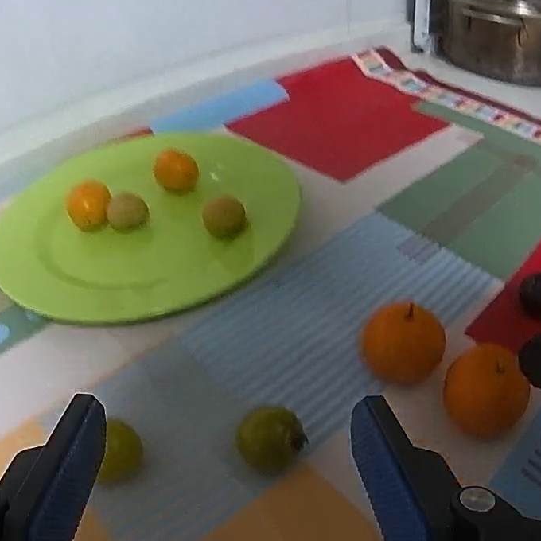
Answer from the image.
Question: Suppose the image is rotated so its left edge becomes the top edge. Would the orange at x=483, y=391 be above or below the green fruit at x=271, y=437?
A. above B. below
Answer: B.

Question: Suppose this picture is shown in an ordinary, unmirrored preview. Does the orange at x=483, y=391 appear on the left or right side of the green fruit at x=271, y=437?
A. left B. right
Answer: B.

